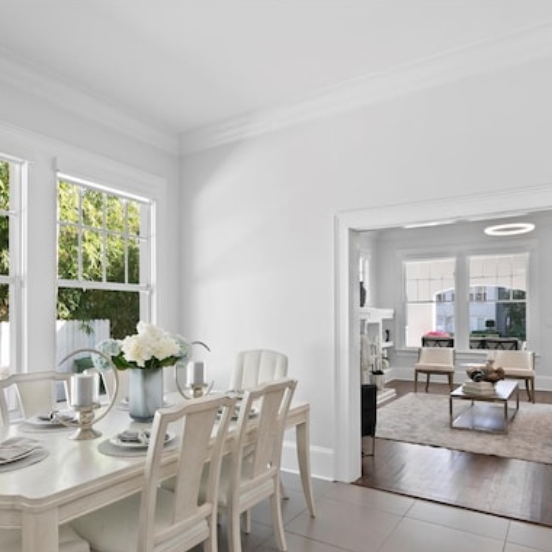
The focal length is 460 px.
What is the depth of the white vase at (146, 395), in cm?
255.9
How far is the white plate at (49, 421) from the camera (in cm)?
241.0
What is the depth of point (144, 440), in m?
1.986
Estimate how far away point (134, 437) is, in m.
2.047
